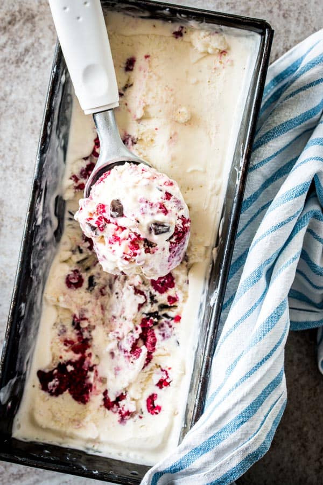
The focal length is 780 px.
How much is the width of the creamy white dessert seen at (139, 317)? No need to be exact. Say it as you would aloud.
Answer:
Three inches.
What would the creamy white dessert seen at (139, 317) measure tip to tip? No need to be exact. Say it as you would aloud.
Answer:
Ten inches.
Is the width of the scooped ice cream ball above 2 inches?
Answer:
Yes.
